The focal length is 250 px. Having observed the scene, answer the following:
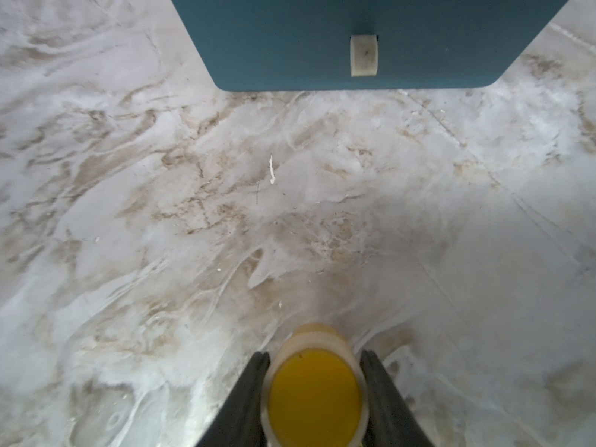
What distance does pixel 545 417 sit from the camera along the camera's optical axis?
11.9 centimetres

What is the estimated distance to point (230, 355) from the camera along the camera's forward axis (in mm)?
138

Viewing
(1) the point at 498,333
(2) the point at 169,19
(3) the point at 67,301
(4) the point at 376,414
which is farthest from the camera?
(2) the point at 169,19

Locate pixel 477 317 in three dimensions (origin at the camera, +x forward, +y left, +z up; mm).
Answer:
(132, -100, -48)

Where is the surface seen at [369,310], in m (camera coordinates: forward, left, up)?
(0.137, -0.040, -0.045)

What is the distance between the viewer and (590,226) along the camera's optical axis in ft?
0.45

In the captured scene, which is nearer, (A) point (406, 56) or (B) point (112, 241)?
(A) point (406, 56)

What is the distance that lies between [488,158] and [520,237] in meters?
0.05

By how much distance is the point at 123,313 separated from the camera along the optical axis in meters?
0.15

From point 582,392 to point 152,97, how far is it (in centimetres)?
30.1

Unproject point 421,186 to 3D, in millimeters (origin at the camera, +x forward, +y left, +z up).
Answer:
(150, -77, 22)

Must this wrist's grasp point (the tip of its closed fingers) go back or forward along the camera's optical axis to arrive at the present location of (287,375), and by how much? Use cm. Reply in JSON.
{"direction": "back", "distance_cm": 2.0}

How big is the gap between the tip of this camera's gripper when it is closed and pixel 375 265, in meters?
0.07

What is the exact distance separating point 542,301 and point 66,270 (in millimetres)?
272

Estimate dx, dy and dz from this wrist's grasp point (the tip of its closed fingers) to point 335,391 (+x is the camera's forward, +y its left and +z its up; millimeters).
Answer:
(-21, -4, 4)

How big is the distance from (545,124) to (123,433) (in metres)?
0.30

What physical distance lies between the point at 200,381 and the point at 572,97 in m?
0.28

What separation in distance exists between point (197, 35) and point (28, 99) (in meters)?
0.14

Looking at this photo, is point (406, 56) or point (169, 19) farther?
point (169, 19)

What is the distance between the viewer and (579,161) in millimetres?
146

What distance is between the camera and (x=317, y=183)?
15.6 cm

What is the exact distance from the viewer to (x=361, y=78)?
0.509 feet

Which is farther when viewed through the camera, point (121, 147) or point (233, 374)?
point (121, 147)

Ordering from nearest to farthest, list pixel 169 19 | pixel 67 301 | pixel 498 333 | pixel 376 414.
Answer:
pixel 376 414, pixel 498 333, pixel 67 301, pixel 169 19

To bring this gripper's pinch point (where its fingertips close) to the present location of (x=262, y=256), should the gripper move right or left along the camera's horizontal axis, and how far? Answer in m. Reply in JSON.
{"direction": "left", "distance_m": 0.028}

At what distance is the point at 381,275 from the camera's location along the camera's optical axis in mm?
141

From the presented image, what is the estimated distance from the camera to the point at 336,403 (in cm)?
7.4
